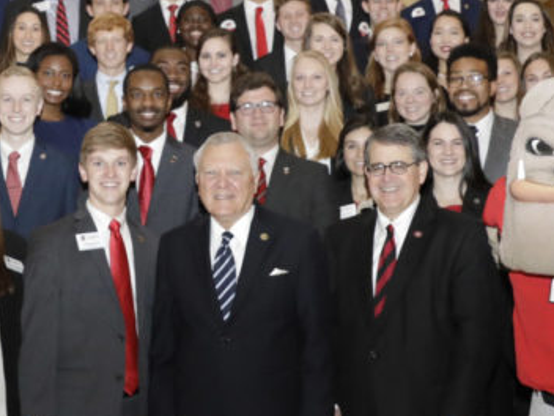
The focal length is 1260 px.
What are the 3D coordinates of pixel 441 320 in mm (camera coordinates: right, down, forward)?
(564, 391, 4452)

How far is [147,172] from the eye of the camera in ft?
17.7

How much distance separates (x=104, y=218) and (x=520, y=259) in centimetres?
156

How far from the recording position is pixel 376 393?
14.6ft

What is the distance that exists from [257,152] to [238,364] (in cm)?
151

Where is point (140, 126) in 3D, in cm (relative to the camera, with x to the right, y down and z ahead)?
(-58, -35, 539)

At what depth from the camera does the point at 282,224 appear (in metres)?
4.54

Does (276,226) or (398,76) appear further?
(398,76)

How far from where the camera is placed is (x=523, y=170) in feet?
12.5

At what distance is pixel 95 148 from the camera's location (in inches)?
180

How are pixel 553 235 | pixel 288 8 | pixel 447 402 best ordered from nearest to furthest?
pixel 553 235
pixel 447 402
pixel 288 8

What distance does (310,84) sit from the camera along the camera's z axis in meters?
6.11

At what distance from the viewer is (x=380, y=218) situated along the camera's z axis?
15.3ft

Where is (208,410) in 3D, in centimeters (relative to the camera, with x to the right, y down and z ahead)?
(-24, 71, 441)

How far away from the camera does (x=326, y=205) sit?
5546 millimetres

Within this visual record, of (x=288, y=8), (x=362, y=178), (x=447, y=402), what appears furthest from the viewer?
(x=288, y=8)

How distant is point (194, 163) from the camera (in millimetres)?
5366

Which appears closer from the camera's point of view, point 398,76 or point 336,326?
point 336,326

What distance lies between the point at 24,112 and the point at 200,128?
994 millimetres

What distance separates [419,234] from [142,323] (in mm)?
1046

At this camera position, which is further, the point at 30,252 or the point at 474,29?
the point at 474,29

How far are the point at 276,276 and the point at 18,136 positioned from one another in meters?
1.55

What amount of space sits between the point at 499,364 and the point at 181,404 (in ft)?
3.94
